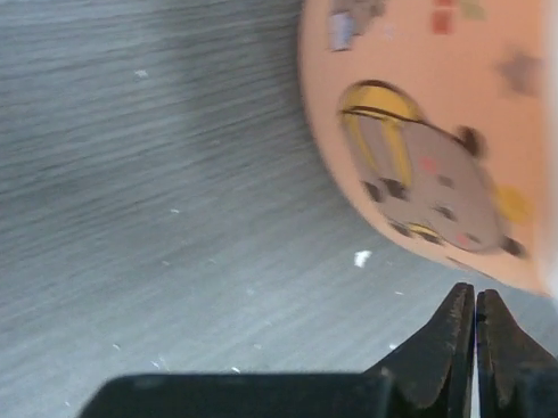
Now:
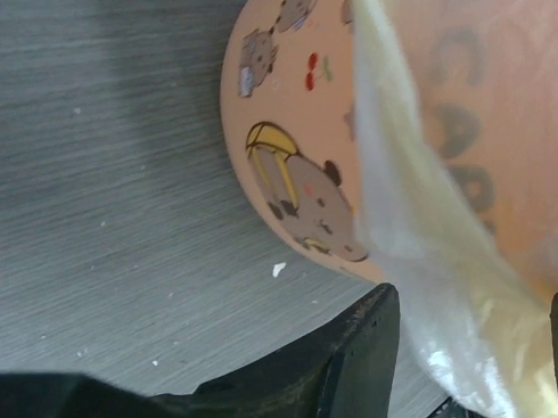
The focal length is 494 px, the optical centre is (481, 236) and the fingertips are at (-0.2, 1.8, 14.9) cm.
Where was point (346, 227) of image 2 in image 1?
[480, 212]
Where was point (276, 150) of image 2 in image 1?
[385, 117]
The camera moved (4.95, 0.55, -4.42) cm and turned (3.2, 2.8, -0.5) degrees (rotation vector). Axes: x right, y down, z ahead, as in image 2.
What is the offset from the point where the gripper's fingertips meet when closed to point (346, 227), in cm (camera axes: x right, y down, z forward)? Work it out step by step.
In image 1: (480, 212)
Lens distortion: small
With the camera's turn undone = (480, 212) rotated by (-3.2, -2.8, 0.5) degrees = (456, 239)
Parallax in x = 456 - 346 = 110 px
Pixels from centre = 456 - 481 = -25 px
Depth = (focal length * move right - pixels from centre * move ahead) / parallax = (494 * 4.95 - (-25) * (-4.42)) / 110 = (2445.3 - 110.5) / 110 = 2334.8 / 110 = 21.2 cm
Right of the camera = (x - centre x) * depth / focal length = (346 - 481) * 21.2 / 494 = -5.8 cm
Down from the camera = (y - centre y) * depth / focal length = (227 - 236) * 21.2 / 494 = -0.4 cm
From the fingertips = (right, down, depth) - fingertips = (-5.8, -0.4, 21.2) - (-0.2, 1.8, 14.9) = (-5.6, -2.2, 6.3) cm
Between the fingers? no
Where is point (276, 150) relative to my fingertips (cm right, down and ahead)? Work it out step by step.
In image 1: (385, 117)
Lens distortion: small
With the camera's turn undone = (385, 117) rotated by (-3.2, -2.8, 0.5) degrees = (362, 144)
Parallax in x = 362 - 276 = 86 px
Pixels from centre = 362 - 481 = -119 px
Depth = (focal length * move right - pixels from centre * move ahead) / parallax = (494 * 4.95 - (-119) * (-4.42)) / 86 = (2445.3 - 525.98) / 86 = 1919.32 / 86 = 22.3 cm
Right of the camera = (x - centre x) * depth / focal length = (276 - 481) * 22.3 / 494 = -9.3 cm
Down from the camera = (y - centre y) * depth / focal length = (150 - 236) * 22.3 / 494 = -3.9 cm
From the fingertips = (right, down, depth) - fingertips = (-9.3, -3.9, 22.3) - (-0.2, 1.8, 14.9) = (-9.1, -5.7, 7.4) cm
Between the fingers? no
